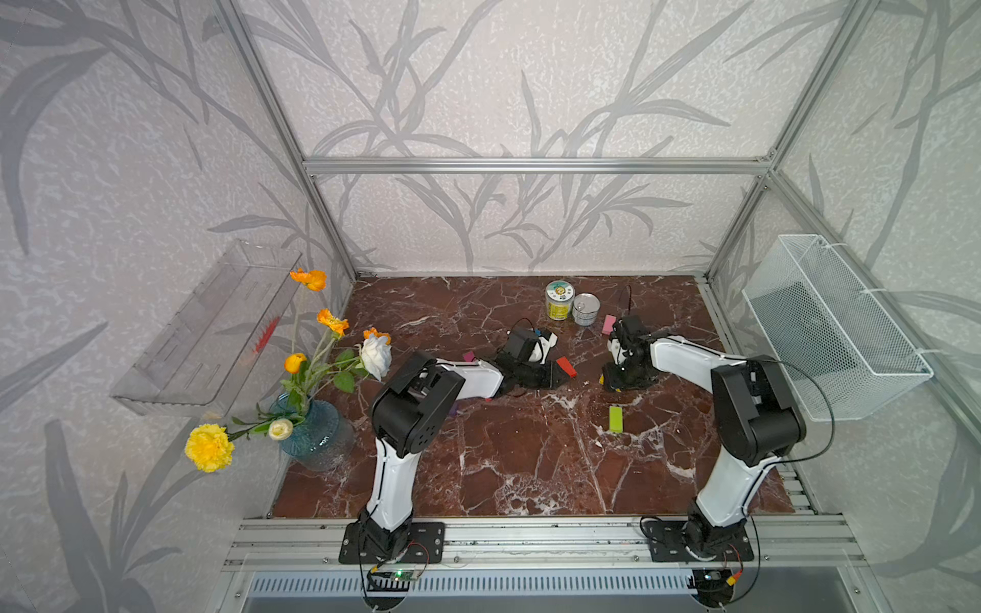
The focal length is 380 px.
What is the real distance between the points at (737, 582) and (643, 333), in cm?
49.4
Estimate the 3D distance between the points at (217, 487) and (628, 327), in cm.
87.3
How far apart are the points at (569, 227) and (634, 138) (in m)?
0.30
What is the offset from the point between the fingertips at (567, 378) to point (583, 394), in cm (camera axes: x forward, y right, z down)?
2.0, 4.2, 4.4
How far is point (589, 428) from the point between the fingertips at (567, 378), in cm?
12.9
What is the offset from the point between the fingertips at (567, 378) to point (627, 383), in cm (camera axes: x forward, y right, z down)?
-7.9, 12.7, -0.2
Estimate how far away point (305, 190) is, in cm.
98.9
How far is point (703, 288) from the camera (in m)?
1.23
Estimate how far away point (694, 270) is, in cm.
126.7
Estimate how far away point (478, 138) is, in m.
0.93
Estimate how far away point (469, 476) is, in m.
0.84
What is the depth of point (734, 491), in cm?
57.0
